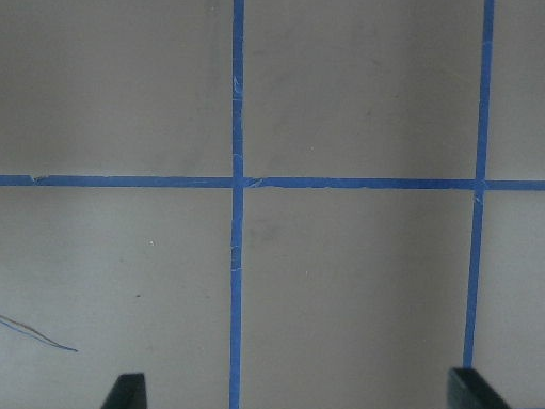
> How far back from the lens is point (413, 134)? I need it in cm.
48.2
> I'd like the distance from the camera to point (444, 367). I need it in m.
0.513
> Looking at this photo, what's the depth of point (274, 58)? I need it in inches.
18.1
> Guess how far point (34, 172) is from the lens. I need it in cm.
44.9
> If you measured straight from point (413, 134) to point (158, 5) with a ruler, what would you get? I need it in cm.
26.6
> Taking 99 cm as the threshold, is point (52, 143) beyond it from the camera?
Nope.
